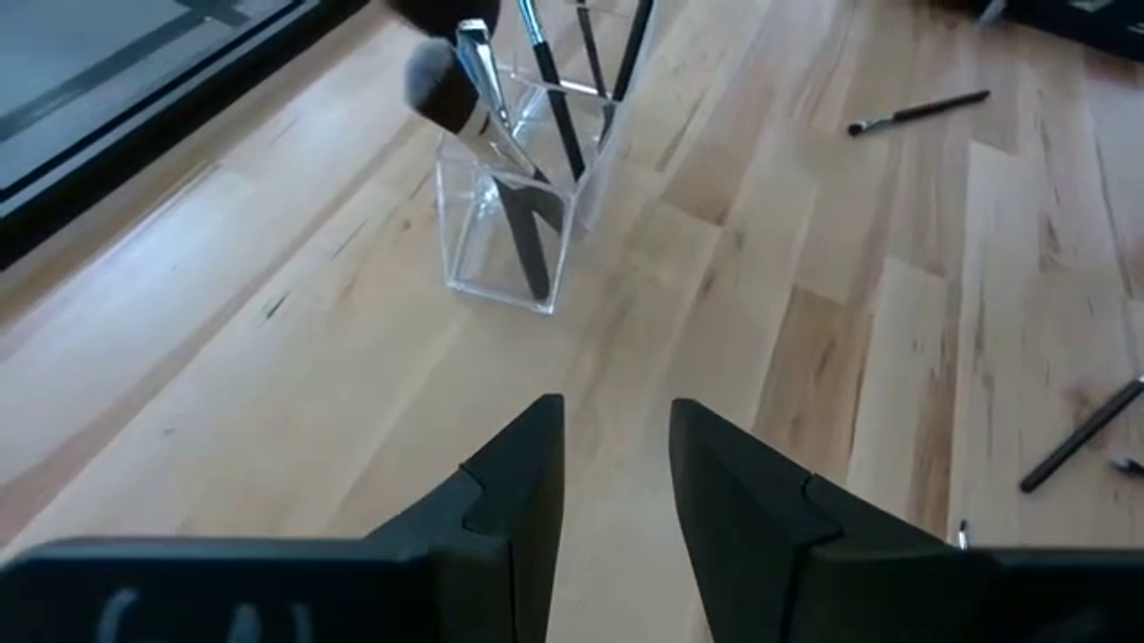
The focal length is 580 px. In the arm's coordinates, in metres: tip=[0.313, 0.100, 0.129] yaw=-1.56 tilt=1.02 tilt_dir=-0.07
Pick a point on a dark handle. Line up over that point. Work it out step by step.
Dark handle: at (1105, 413)
Going straight down, the gripper lands at: (563, 594)
Offset right in the picture ~ 0.261 m
Offset up in the picture ~ 0.086 m
Picture right, in the arm's axes = (cos(yaw), sin(yaw)) = (cos(-1.56), sin(-1.56)) = (0.011, -1.000)
Picture up, in the arm's axes = (-sin(yaw), cos(yaw)) = (1.000, 0.011)
Move = offset right * picture right + offset up * picture up = 0.261 * (0.011, -1.000) + 0.086 * (1.000, 0.011) = (0.089, -0.260) m
Goal = tip + move = (0.313, 0.100) + (0.089, -0.260) = (0.402, -0.160) m
Length of the move = sqrt(0.089**2 + (-0.260)**2) = 0.275 m
Lined up before the move (within 0.02 m)? 0.275 >= 0.02, so no
